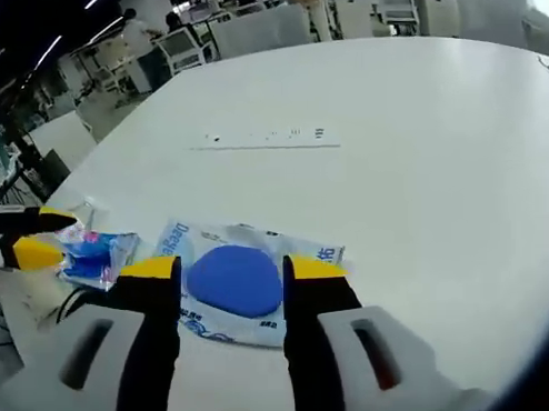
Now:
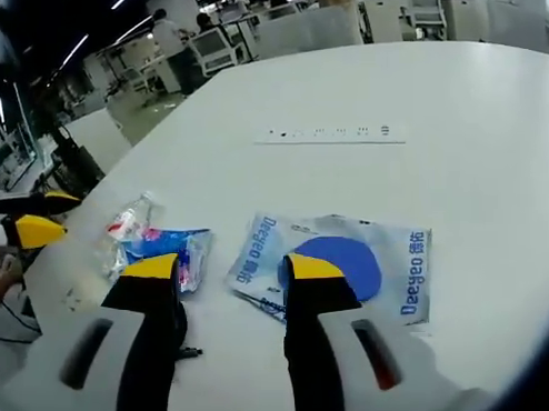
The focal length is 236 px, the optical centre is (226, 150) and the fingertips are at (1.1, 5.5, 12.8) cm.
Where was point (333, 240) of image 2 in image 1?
[240, 250]
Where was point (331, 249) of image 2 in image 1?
[235, 259]
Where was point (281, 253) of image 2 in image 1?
[190, 260]
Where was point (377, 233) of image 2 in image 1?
[283, 246]
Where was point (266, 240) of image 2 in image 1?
[176, 246]
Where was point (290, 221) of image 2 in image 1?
[201, 228]
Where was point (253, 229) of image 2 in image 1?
[164, 235]
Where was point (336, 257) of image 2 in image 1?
[240, 266]
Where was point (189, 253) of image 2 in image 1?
[112, 255]
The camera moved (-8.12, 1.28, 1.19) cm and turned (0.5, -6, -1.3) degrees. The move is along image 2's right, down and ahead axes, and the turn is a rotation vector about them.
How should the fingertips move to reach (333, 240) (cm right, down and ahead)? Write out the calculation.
Match in image 1: (240, 250)
Lens distortion: too large to triangulate
Depth ≈ 22.5 cm
Right of the camera ≈ 11.7 cm
Down from the camera ≈ 9.9 cm
From the fingertips = (right, down, depth) − fingertips = (11.7, 9.9, 22.5) − (1.1, 5.5, 12.8) = (10.6, 4.4, 9.7) cm
Between the fingers? no
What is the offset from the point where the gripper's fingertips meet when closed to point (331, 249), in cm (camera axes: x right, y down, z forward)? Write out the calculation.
Match in image 1: (235, 259)
Lens distortion: too large to triangulate
Depth ≈ 21.8 cm
Right of the camera ≈ 11.2 cm
Down from the camera ≈ 10.6 cm
From the fingertips = (right, down, depth) − fingertips = (11.2, 10.6, 21.8) − (1.1, 5.5, 12.8) = (10.1, 5.1, 9.0) cm
Between the fingers? no
